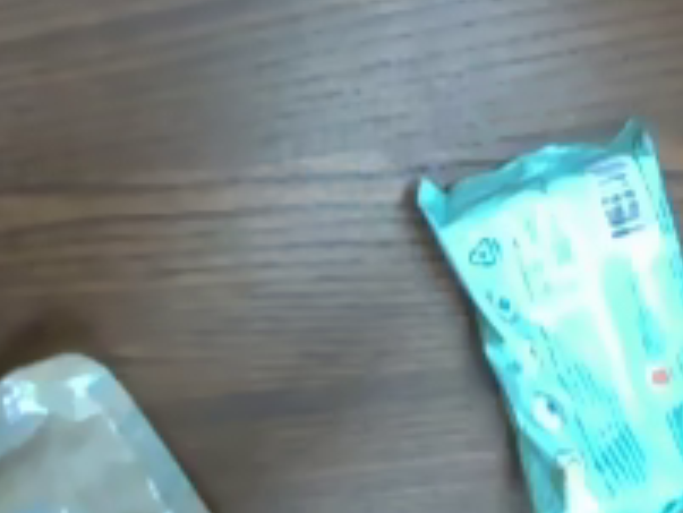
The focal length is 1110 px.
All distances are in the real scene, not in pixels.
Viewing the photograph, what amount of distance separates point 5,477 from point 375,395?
4.47 inches

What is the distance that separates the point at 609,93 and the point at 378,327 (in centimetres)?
11.1

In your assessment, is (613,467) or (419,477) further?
(419,477)

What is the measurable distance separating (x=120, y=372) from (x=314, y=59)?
0.116m

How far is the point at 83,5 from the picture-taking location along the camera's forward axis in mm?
350

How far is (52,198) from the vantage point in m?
0.352

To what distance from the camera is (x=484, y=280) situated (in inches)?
13.30

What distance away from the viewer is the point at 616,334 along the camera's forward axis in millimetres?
345

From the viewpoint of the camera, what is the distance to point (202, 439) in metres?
0.359

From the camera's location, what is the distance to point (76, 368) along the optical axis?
34.1 cm

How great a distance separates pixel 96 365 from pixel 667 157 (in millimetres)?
197

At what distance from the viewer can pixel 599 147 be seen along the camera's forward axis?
35.7 centimetres

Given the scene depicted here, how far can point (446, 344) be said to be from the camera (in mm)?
364

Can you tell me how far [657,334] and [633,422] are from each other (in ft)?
0.096

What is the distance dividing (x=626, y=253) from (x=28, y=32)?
197 mm

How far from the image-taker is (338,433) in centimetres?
36.3

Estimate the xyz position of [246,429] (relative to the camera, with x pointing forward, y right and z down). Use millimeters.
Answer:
(360, -29, 55)

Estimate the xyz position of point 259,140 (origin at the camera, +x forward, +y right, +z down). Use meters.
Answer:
(0.356, -0.025, -0.037)

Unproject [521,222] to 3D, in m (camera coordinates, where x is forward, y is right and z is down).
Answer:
(0.338, 0.056, -0.011)
